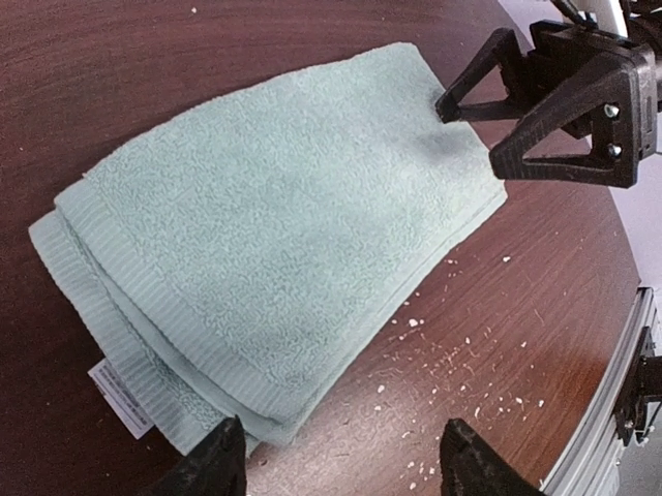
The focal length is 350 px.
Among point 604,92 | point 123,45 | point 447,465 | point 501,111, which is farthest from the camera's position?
point 501,111

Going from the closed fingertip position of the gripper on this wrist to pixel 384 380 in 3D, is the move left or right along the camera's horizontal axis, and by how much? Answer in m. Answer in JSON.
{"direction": "right", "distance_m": 0.021}

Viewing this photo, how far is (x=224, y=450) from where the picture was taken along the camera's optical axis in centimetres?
7.7

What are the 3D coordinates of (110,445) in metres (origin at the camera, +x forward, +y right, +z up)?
(0.103, -0.091, -0.074)

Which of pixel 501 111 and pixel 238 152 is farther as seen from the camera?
pixel 501 111

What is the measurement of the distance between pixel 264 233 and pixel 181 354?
0.057 meters

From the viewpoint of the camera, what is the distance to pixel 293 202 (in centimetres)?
14.6

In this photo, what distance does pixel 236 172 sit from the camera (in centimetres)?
13.6

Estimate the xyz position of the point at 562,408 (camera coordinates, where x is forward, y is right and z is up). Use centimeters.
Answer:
(23.5, 18.8, -12.7)

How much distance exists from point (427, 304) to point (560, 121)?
11.8cm

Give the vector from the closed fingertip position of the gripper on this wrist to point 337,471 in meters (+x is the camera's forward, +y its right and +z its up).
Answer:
(0.050, -0.002, -0.048)

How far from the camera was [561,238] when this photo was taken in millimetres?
290

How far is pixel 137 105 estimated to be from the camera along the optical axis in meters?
0.140

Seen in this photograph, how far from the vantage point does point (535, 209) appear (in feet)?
0.905

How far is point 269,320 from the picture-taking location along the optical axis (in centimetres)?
13.2

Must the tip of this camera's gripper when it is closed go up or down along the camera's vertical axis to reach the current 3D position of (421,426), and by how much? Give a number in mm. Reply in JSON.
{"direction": "down", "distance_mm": 38}

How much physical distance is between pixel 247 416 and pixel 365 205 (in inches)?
4.26

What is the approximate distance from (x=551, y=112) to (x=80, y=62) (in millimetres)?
231

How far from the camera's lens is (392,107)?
19.0cm

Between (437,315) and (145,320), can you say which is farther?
(437,315)

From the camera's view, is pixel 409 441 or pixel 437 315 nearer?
pixel 409 441

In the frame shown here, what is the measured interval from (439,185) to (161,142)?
0.141 metres

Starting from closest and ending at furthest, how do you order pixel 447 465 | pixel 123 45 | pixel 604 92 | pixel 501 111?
pixel 447 465 → pixel 604 92 → pixel 123 45 → pixel 501 111

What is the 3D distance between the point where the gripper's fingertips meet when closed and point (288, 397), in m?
0.039

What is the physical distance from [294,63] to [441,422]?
22.9cm

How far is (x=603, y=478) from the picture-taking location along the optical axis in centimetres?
25.5

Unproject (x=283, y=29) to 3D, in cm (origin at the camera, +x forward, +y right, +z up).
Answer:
(19.4, -3.7, 15.1)
